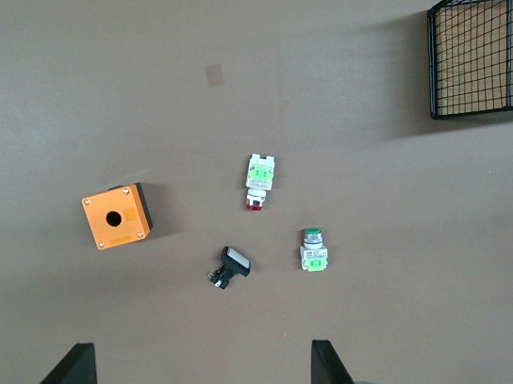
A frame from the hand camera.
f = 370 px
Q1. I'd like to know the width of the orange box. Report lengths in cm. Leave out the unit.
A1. 8.2

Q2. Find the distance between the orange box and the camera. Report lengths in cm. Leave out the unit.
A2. 51.4

